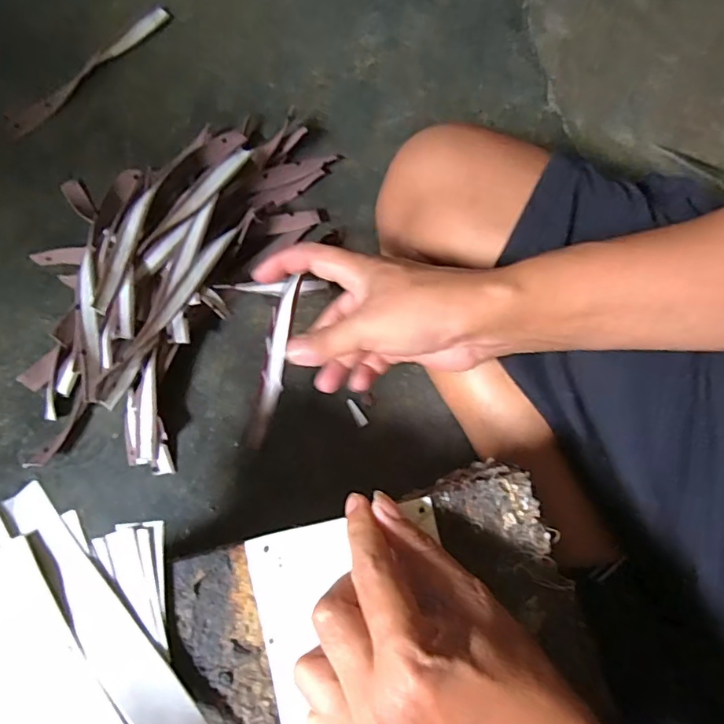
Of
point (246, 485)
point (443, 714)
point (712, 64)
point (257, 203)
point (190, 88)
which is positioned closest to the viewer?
point (443, 714)

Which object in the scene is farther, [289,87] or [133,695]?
[289,87]

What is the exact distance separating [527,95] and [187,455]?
0.516 metres

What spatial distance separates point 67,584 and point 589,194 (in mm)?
403

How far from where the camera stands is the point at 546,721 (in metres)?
0.209

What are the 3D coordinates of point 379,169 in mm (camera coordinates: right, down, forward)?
(16, -196, 555)

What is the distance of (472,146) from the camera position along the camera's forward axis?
390mm

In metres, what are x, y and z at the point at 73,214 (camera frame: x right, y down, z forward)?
(-0.286, -0.144, 0.513)

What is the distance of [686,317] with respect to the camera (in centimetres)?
30.4

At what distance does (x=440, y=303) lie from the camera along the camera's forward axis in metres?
0.306

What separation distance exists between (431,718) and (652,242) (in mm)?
259

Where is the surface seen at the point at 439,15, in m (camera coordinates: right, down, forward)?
(0.085, -0.387, 0.623)

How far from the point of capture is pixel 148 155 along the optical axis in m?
0.546

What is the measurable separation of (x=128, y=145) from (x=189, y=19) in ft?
0.578

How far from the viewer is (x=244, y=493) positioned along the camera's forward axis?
44.0cm

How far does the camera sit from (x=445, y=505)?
0.284m

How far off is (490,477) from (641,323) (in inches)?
4.82

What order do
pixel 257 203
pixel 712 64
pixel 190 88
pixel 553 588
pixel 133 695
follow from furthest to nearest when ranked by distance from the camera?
pixel 712 64 > pixel 190 88 > pixel 257 203 > pixel 553 588 > pixel 133 695

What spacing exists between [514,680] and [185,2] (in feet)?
2.354

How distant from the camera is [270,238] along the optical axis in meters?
0.507

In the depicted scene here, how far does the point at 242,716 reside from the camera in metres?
0.246

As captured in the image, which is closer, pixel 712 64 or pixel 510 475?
pixel 510 475

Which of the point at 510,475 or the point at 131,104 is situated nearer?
the point at 510,475
